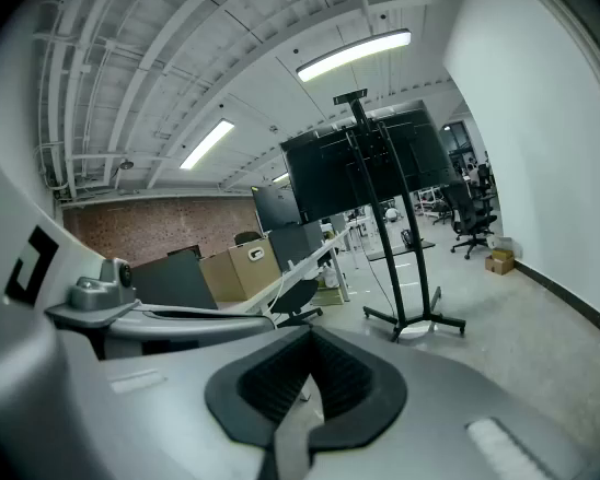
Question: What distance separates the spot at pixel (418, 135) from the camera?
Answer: 35 inches

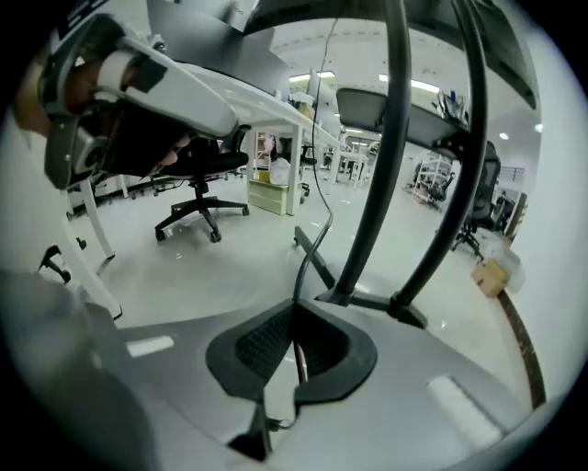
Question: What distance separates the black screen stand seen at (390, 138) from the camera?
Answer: 8 inches

